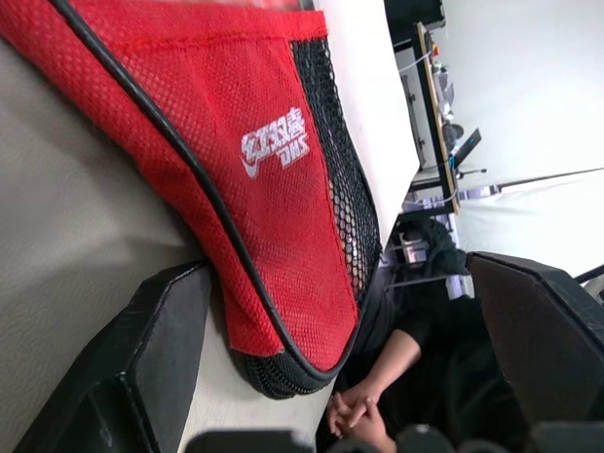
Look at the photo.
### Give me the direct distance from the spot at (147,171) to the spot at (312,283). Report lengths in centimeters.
7.7 cm

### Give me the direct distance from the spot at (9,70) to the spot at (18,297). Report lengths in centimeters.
4.3 cm

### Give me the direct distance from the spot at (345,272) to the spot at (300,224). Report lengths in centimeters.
4.8 cm

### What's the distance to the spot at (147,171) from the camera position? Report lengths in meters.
0.088 m

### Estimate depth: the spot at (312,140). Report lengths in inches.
6.1 in

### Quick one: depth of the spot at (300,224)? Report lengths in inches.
5.6 in

